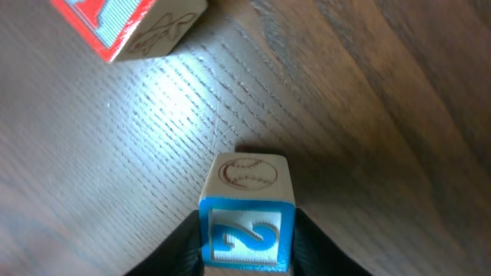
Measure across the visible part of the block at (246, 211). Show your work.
True size ~ 3.0 cm
Edges: (198, 207), (294, 215)
Apparent size = sqrt((294 - 198)**2 + (215 - 207)**2) = 96 px
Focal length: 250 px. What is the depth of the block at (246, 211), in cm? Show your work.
Distance from the camera = focal length * true size / apparent size = 250 * 3.0 / 96 = 7.8 cm
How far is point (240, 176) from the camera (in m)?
0.088
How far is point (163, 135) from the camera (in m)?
0.118
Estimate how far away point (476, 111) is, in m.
0.079
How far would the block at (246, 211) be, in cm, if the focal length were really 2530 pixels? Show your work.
Distance from the camera = focal length * true size / apparent size = 2530 * 3.0 / 96 = 79.1 cm
